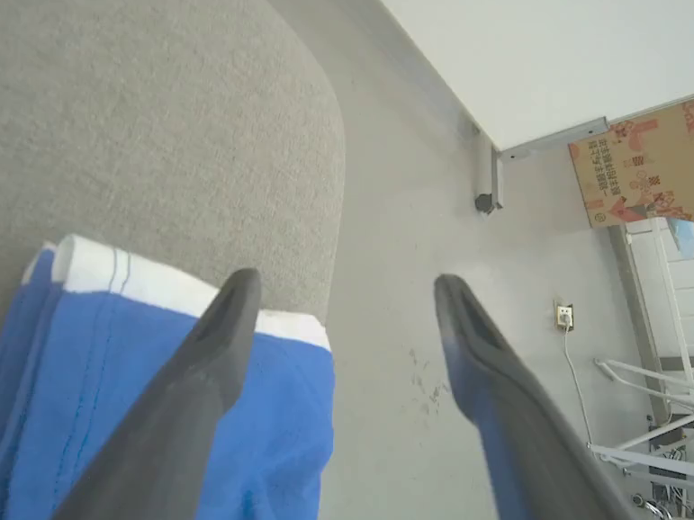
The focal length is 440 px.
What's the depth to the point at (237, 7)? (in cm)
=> 28.1 centimetres.
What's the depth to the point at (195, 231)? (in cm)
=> 23.9 centimetres.
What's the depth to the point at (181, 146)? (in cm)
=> 24.3 centimetres.
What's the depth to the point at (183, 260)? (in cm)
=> 22.8 centimetres.
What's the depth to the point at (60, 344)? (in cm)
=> 15.9 centimetres.
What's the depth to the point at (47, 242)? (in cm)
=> 17.8 centimetres.
